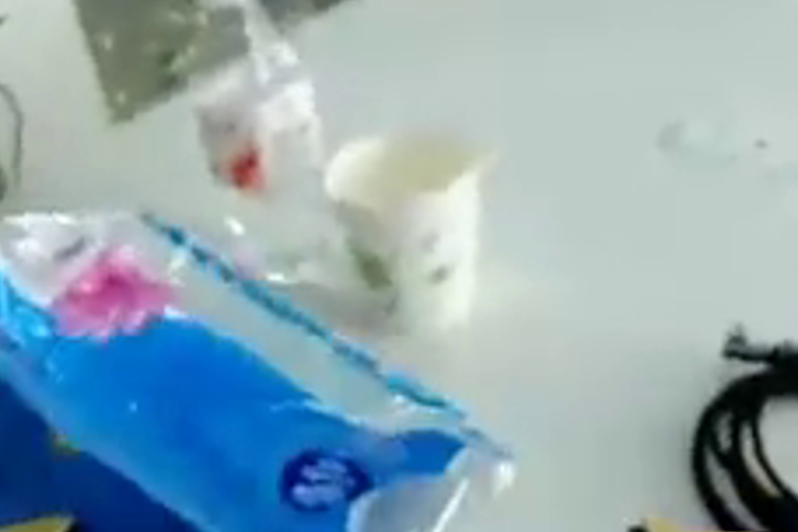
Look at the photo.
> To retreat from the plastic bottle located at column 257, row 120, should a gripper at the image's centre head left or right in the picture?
right
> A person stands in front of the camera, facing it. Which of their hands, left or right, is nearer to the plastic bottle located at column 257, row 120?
right
